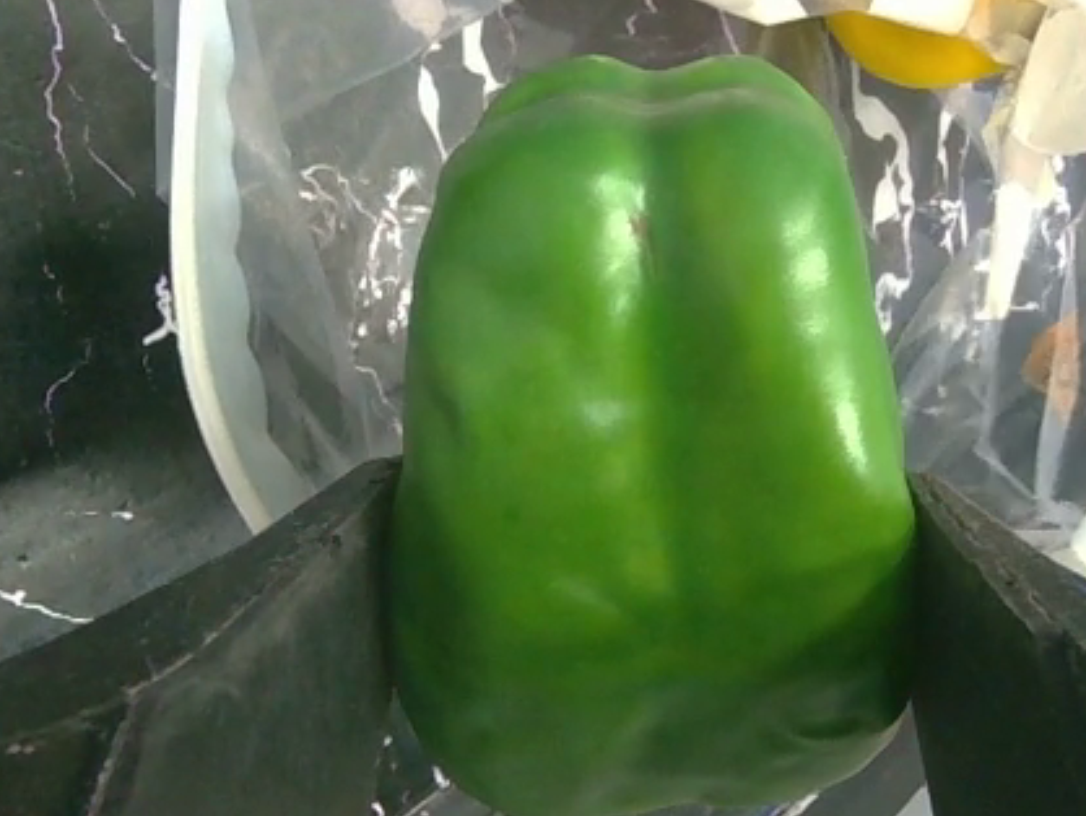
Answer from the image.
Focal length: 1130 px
What's the grasp width for the green pepper at (653, 492), in cm? Round it.
5 centimetres
Let me know the length of the green pepper at (653, 492). (in cm) Round it.
9 centimetres
